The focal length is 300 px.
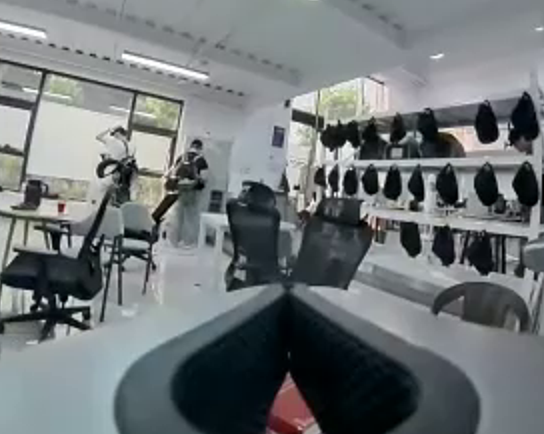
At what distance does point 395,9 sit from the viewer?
2165 millimetres

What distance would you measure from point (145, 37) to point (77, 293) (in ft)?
9.591

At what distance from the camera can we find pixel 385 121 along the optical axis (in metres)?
2.358

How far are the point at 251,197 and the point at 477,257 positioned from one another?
1456 millimetres

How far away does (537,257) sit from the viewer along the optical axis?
0.211 meters

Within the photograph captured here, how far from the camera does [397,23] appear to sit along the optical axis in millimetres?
2392

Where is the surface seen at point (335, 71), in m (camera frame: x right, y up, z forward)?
(0.845, 1.905, 3.584)

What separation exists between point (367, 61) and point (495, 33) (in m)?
1.492

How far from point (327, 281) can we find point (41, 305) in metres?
1.903

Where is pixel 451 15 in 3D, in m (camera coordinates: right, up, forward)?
(1.685, 1.779, 2.087)

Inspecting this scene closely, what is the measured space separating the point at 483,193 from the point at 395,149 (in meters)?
0.957

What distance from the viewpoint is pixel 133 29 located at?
287.0 cm

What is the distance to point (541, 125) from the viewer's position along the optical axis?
4.289 ft

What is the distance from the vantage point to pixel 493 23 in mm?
1792

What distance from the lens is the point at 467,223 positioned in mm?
1775

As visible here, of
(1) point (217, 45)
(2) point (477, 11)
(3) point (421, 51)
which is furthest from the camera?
(1) point (217, 45)

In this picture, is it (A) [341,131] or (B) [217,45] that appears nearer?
(A) [341,131]

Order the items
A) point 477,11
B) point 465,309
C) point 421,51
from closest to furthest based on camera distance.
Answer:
point 465,309 → point 477,11 → point 421,51

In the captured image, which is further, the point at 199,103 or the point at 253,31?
the point at 199,103

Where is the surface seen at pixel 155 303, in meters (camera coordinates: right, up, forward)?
(-0.995, -0.768, 2.564)

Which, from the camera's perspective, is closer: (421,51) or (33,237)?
(421,51)

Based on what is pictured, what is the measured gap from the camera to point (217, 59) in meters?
3.503

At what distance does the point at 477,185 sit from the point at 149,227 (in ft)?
9.071
